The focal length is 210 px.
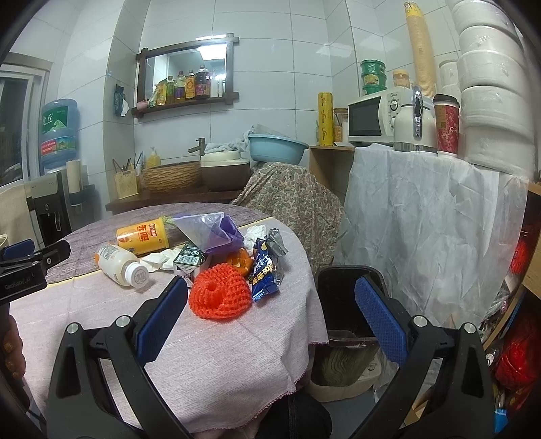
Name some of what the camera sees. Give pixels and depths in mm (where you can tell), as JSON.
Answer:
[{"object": "orange mesh net", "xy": [220, 292]}, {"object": "dark trash bin", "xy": [342, 293], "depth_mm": 642}, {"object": "blue snack wrapper", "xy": [266, 270], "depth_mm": 270}]

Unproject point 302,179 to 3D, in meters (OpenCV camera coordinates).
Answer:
(0.153, -0.196, 1.018)

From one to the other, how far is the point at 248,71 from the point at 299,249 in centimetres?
133.8

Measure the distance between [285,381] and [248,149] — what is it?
111.9 cm

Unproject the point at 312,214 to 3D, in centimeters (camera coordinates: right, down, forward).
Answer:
(21.2, -2.0, 105.8)

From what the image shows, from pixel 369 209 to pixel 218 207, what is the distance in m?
0.54

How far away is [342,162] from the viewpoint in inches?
52.18

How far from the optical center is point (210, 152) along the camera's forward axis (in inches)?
37.53

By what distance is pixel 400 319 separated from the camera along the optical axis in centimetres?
6.5

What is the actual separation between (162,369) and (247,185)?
0.89 meters

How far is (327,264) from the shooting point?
3.816 ft

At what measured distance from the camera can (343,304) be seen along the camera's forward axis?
2.149 ft

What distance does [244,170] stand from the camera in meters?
0.97

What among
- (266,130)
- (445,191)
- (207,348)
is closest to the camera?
(207,348)

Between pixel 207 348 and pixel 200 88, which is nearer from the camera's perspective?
pixel 207 348

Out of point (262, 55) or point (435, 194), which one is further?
point (262, 55)

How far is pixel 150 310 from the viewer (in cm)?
7.3

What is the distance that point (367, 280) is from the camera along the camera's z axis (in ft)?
0.32
